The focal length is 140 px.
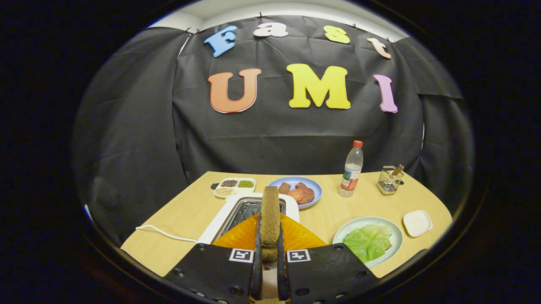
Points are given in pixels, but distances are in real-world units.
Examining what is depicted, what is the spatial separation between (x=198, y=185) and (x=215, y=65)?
0.815 meters

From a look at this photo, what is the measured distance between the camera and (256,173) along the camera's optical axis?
0.807 metres

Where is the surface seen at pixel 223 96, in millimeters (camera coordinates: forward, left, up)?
(667, 289, 376)

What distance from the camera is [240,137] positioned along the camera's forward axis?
2.434 feet

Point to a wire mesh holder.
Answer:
[389,180]

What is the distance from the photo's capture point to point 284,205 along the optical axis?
8.21 inches

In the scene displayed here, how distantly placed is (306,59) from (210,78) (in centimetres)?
58.4

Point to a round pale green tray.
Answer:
(393, 237)

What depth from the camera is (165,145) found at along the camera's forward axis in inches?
22.90

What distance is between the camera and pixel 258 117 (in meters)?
0.716

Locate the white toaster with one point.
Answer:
[237, 211]

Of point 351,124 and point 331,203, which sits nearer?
point 331,203

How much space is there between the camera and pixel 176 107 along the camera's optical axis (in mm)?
601

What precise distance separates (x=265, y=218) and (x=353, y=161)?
42.0 cm

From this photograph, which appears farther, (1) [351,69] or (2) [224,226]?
(1) [351,69]

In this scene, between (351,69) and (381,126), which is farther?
(381,126)

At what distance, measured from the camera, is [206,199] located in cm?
46.8

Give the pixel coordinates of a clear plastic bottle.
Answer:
(351, 169)

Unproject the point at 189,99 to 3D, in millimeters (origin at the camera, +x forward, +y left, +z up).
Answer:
(615, 499, 371)

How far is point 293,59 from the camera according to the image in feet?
1.948

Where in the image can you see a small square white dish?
(417, 222)

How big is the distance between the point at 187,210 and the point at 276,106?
0.699 m

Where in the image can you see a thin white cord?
(164,233)
